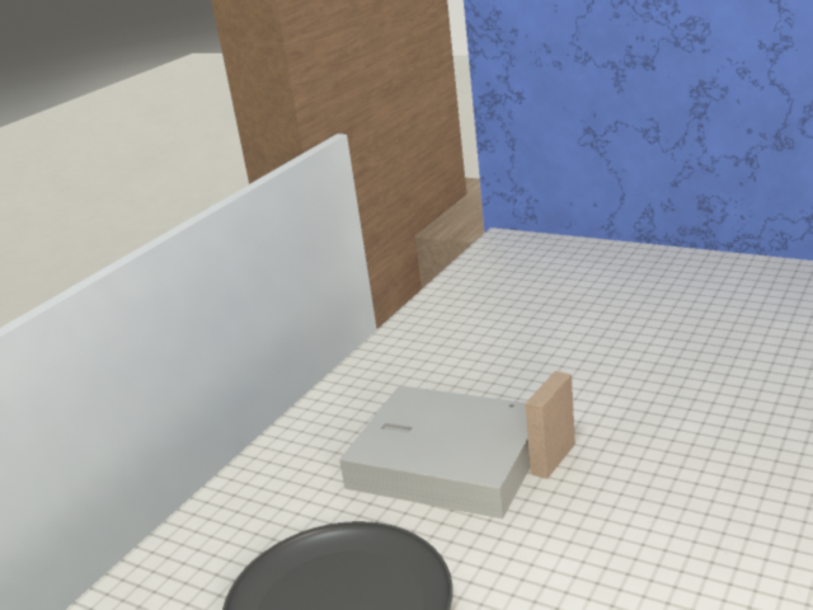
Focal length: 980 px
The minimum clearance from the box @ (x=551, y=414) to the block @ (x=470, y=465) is 4 millimetres.
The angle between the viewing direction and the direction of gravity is 63°.
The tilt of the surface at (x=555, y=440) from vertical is 0°.
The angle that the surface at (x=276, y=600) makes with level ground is 0°.
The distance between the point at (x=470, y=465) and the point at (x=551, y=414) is 98 millimetres.
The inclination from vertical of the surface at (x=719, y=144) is 0°.
